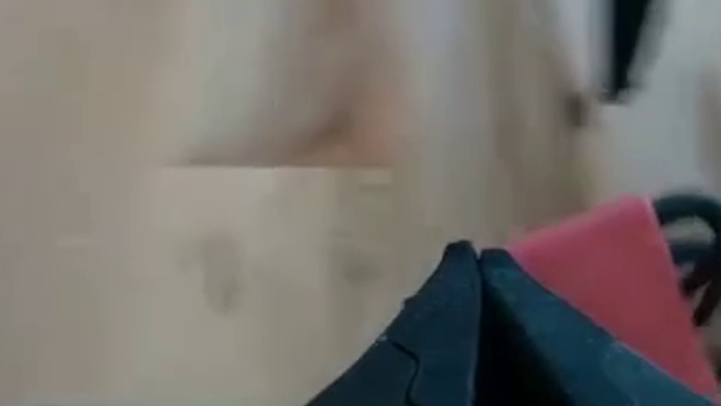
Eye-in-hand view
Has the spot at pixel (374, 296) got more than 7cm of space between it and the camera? Yes
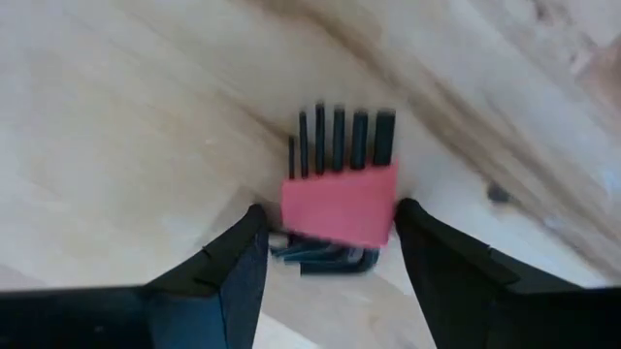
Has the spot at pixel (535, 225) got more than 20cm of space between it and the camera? No
